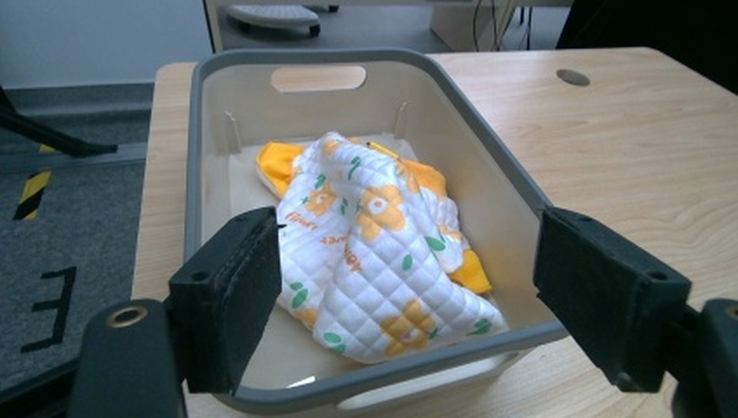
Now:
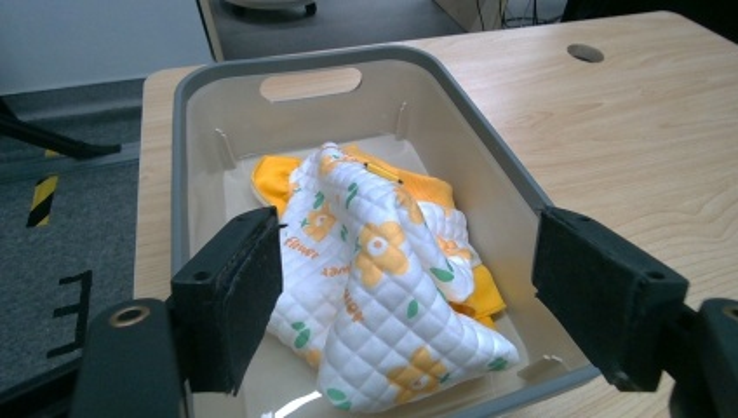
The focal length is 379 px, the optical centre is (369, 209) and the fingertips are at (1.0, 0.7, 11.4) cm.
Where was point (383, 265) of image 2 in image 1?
[382, 222]
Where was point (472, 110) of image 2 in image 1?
[471, 111]
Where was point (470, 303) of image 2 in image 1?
[459, 278]
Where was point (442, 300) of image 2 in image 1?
[435, 259]
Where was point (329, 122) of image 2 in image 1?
[333, 117]
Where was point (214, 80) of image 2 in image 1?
[229, 66]
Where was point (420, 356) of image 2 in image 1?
[411, 308]
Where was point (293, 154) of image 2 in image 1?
[296, 143]
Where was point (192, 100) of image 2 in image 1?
[208, 81]
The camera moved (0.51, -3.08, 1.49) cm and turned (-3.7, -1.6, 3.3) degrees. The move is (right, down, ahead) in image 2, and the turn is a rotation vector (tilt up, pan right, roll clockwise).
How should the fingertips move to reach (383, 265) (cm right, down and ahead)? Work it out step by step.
In image 1: (382, 222)
Lens distortion: small
Corrected for the turn = (382, 222) rotated by (3.7, 1.6, -3.3) degrees = (393, 196)
Disparity in y = 196 - 265 = -69 px
Pixels from centre = 196 - 209 = -13 px
Depth = (focal length * move down - pixels from centre * move ahead) / disparity = (379 * (-3.08) - (-13) * 1.49) / (-69) = (-1167.32 - (-19.37)) / (-69) = -1147.95 / (-69) = 16.6 cm
Right of the camera = (x - centre x) * depth / focal length = (383 - 369) * 16.6 / 379 = 0.6 cm
Down from the camera = (y - centre y) * depth / focal length = (265 - 209) * 16.6 / 379 = 2.5 cm
From the fingertips = (right, down, depth) - fingertips = (0.6, 2.5, 16.6) - (1.0, 0.7, 11.4) = (-0.4, 1.8, 5.2) cm
Is that point where the fingertips would close? no
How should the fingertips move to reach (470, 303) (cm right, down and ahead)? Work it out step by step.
In image 1: (459, 278)
Lens distortion: small
Corrected for the turn = (459, 278) rotated by (3.7, 1.6, -3.3) degrees = (472, 248)
Disparity in y = 248 - 303 = -55 px
Pixels from centre = 248 - 209 = 39 px
Depth = (focal length * move down - pixels from centre * move ahead) / disparity = (379 * (-3.08) - 39 * 1.49) / (-55) = (-1167.32 - 58.11) / (-55) = -1225.43 / (-55) = 22.3 cm
Right of the camera = (x - centre x) * depth / focal length = (470 - 369) * 22.3 / 379 = 5.9 cm
Down from the camera = (y - centre y) * depth / focal length = (303 - 209) * 22.3 / 379 = 5.5 cm
From the fingertips = (right, down, depth) - fingertips = (5.9, 5.5, 22.3) - (1.0, 0.7, 11.4) = (4.9, 4.8, 10.9) cm
Is that point where the fingertips would close? no
